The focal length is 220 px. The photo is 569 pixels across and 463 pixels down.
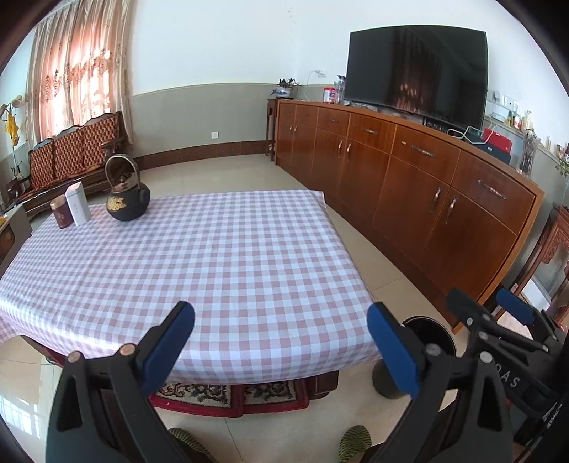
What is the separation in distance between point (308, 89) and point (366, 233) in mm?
1826

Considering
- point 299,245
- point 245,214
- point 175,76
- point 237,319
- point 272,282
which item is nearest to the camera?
point 237,319

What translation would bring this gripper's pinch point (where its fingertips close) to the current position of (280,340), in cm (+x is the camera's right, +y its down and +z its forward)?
(0.4, 10.7, 16.2)

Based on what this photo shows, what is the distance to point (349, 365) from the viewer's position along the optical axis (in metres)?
0.346

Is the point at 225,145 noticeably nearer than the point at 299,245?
No

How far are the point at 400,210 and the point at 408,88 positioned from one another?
830 mm

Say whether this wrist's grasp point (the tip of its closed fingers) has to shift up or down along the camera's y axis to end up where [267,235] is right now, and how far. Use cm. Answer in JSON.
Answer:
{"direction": "up", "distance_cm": 5.0}

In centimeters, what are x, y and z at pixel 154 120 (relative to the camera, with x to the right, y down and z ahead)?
(-148.3, -146.1, 199.4)

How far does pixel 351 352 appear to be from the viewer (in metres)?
0.306

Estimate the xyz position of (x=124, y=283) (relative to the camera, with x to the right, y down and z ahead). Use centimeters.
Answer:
(-30.7, 8.1, 35.2)

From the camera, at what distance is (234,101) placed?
7.341 feet

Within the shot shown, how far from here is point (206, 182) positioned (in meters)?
1.927

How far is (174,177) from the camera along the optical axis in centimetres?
203.7

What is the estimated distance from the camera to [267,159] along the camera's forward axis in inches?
101.41

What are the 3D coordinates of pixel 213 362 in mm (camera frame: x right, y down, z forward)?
(-93, 173, 271)

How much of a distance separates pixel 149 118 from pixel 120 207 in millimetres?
2304

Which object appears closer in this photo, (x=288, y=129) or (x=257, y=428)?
(x=257, y=428)

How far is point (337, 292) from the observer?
1.210 feet

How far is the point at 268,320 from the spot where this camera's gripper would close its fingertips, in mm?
209

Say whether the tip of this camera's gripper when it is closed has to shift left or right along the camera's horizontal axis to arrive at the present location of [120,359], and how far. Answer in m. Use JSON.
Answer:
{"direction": "left", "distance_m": 0.060}

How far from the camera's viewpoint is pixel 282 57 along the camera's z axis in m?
2.070

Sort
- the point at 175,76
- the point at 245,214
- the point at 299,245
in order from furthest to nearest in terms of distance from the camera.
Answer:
the point at 175,76 → the point at 245,214 → the point at 299,245

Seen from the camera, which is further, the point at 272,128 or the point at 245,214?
the point at 272,128

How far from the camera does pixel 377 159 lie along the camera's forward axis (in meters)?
1.068

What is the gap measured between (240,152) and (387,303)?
252.6cm

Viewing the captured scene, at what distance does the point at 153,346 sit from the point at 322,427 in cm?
70.7

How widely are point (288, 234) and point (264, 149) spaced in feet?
8.528
